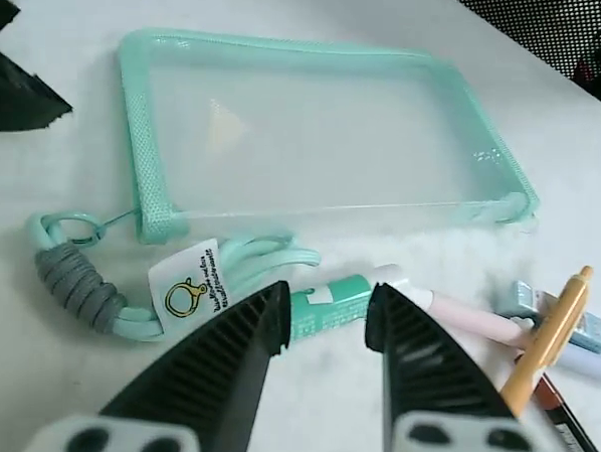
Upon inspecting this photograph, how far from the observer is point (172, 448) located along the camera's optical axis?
79 mm

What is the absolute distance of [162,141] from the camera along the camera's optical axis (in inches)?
8.40

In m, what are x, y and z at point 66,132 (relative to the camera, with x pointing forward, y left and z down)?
(0.196, 0.101, -0.040)

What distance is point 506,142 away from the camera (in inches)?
11.97

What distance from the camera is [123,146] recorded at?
20.4cm

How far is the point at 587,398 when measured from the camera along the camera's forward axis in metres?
0.231

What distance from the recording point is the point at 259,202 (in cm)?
21.4

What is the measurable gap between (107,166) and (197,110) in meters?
0.056

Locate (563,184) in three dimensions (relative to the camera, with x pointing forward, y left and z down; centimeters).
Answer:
(30.2, -17.2, -2.7)

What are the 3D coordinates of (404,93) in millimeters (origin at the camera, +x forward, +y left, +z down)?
(288, -66, -84)

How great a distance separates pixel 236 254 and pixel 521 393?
0.136m

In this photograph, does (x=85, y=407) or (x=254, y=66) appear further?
(x=254, y=66)

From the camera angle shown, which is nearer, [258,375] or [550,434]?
[258,375]

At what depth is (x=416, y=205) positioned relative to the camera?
0.247m

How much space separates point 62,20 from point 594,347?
1.026 feet

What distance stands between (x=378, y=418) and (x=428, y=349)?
0.327ft

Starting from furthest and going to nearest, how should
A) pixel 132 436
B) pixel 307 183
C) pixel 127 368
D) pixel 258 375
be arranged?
pixel 307 183 > pixel 127 368 > pixel 258 375 > pixel 132 436

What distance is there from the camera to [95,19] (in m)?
0.231

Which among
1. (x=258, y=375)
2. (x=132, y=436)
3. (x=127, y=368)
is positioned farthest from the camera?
(x=127, y=368)

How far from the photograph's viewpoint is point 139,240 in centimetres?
19.0

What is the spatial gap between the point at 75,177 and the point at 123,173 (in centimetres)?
1.9

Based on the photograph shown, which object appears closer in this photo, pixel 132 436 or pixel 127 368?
pixel 132 436

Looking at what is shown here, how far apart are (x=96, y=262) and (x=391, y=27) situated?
0.257 metres
